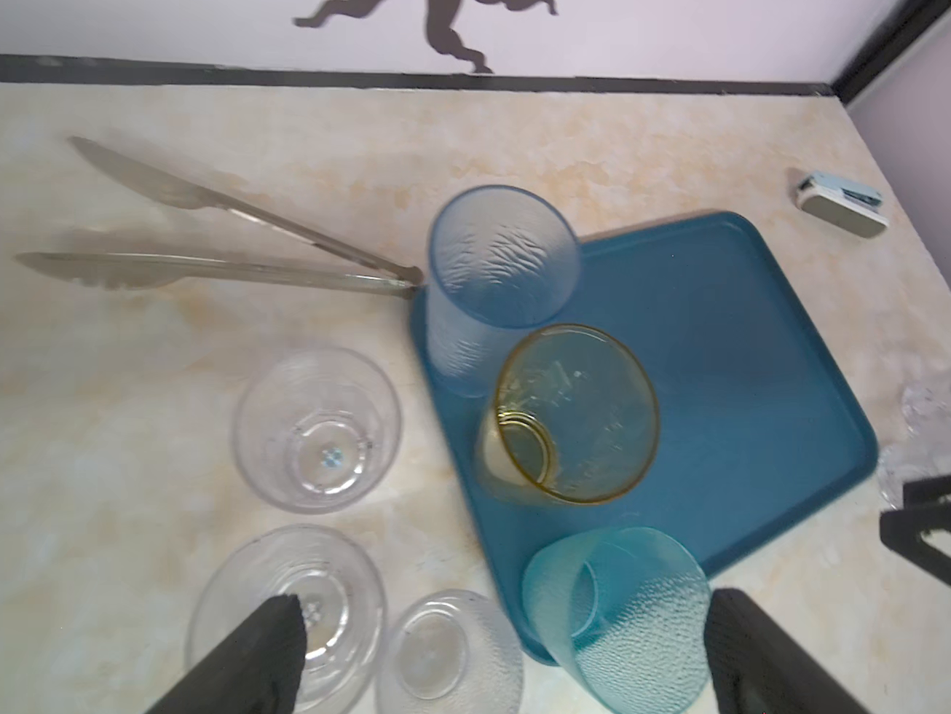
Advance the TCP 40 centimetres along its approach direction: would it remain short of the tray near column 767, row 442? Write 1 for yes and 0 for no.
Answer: 0
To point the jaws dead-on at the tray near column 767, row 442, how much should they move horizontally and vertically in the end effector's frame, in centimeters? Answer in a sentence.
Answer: Move the gripper 23.5 centimetres to the right and 17.5 centimetres down.
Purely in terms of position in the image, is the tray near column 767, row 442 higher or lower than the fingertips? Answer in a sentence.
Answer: In the image, the tray near column 767, row 442 appears higher than the fingertips.
